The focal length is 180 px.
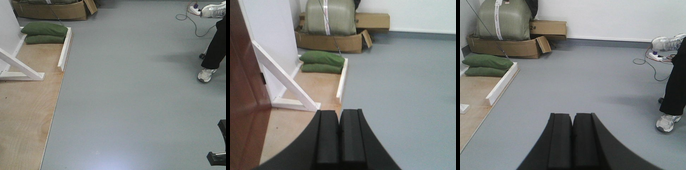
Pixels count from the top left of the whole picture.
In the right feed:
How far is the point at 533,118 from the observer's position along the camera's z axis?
1.417 m

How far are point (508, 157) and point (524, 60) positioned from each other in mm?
1409

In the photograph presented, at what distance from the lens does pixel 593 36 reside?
2.670 m

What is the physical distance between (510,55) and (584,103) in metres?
1.297

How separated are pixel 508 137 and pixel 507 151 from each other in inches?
4.53

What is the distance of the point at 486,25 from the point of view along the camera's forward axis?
209.9 cm

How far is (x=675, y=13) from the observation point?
92.65 inches

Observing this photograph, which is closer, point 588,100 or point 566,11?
point 588,100

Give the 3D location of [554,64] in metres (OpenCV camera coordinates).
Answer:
(-0.241, -0.251, 2.206)

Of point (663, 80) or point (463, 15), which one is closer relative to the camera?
point (663, 80)

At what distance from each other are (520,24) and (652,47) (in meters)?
1.535

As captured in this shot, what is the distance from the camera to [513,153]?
45.30 inches

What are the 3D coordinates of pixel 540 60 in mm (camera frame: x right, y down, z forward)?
(-422, -329, 2317)

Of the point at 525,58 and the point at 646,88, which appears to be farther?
the point at 525,58

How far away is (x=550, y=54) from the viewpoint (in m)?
2.452

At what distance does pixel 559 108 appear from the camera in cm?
152.9

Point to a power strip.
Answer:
(656, 55)

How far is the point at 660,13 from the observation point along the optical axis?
237.3cm
